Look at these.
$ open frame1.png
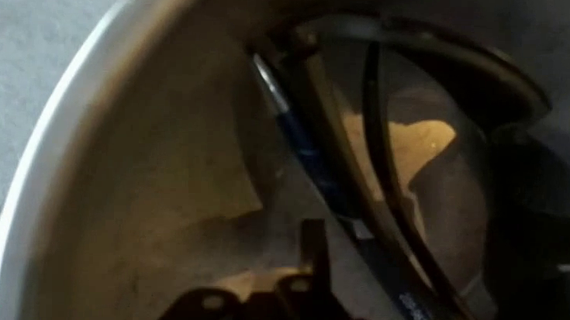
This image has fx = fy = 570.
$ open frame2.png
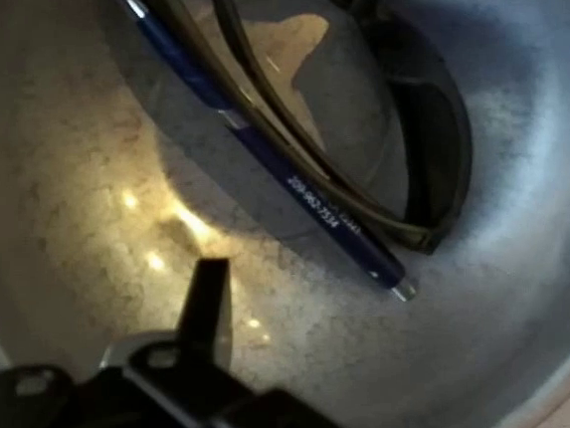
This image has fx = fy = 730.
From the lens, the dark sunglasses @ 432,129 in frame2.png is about 23.9cm away.
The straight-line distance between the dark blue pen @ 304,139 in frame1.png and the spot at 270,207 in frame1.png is 2.9cm.
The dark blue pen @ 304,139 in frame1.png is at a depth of 15.3cm.
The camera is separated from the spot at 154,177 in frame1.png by 15.2cm.
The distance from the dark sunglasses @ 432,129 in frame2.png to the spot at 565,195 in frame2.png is 4.7cm.
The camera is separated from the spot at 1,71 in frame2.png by 18.2cm.
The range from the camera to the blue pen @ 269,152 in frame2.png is 21.9cm.
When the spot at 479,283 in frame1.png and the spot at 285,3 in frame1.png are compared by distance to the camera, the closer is the spot at 285,3 in frame1.png.
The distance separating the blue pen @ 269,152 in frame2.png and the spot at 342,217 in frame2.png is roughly 3.4cm.
